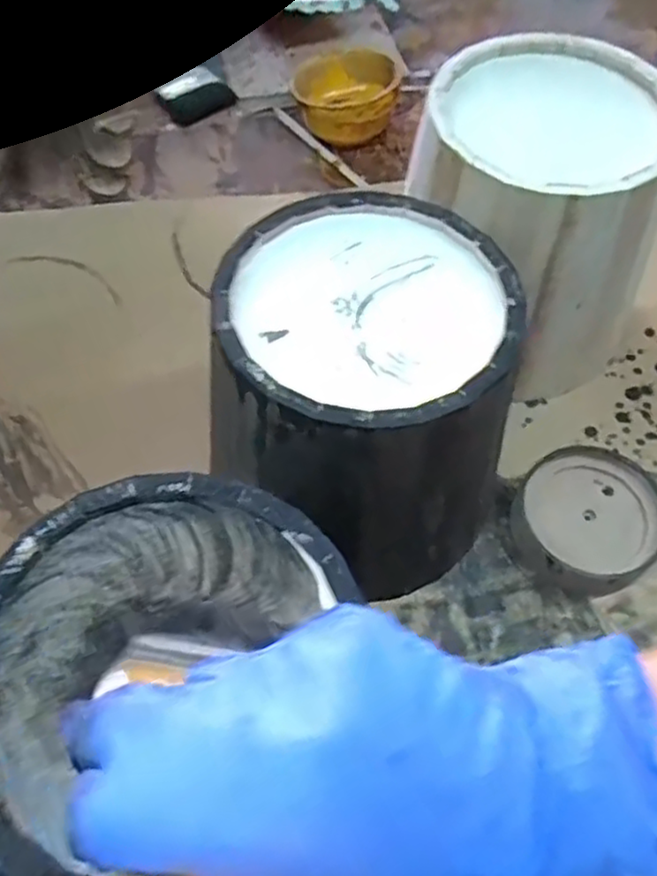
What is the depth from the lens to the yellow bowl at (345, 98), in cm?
77.1
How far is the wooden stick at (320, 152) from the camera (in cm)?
77.9
